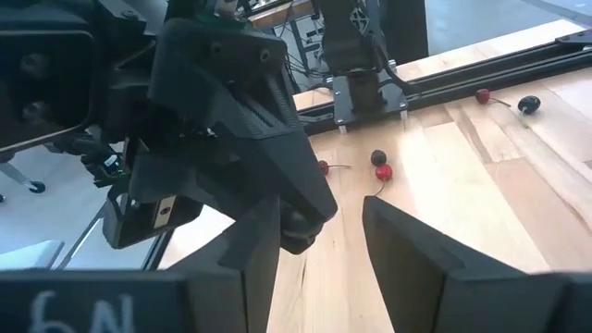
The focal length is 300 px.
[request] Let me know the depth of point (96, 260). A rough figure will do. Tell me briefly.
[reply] In camera coordinates, point (96, 260) has a depth of 169 cm.
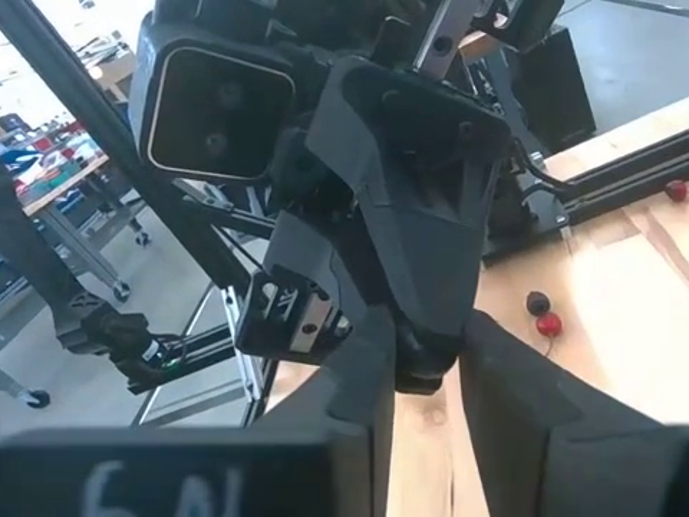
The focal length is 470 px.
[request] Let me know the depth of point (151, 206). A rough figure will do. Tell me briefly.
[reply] In camera coordinates, point (151, 206) has a depth of 58 cm.
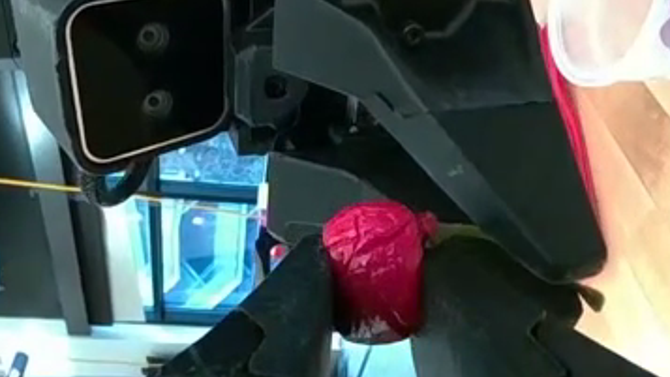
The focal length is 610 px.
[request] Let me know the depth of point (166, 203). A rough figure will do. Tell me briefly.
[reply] In camera coordinates, point (166, 203) has a depth of 405 cm.
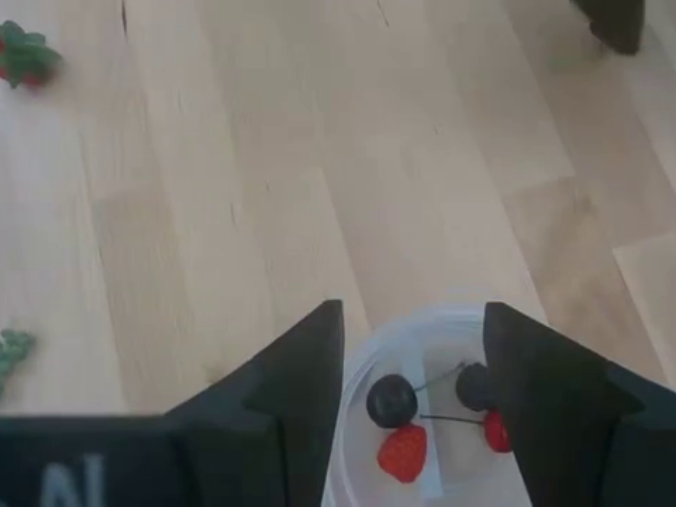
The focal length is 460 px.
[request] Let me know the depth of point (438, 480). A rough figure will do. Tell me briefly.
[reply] In camera coordinates, point (438, 480) has a depth of 23 cm.
